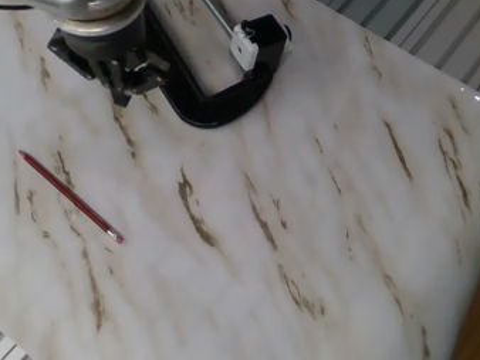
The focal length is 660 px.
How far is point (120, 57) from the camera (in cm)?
60.3
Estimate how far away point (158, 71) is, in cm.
60.8
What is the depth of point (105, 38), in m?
0.550
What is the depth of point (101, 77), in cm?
65.1
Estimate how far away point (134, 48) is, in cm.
58.8
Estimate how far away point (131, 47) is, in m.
0.578
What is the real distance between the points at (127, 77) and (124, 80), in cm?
0.7
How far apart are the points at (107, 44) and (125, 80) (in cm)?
9.0
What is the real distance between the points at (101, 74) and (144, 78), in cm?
4.3
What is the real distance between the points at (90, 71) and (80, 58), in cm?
1.6
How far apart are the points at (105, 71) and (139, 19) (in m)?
0.091
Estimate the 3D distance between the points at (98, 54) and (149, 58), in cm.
5.5
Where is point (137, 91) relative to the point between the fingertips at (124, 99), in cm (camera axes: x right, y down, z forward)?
2.0, -0.8, -5.4
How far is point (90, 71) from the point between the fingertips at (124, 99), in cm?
6.2
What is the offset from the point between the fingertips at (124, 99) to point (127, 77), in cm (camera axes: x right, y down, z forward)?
1.1, -2.2, -5.8
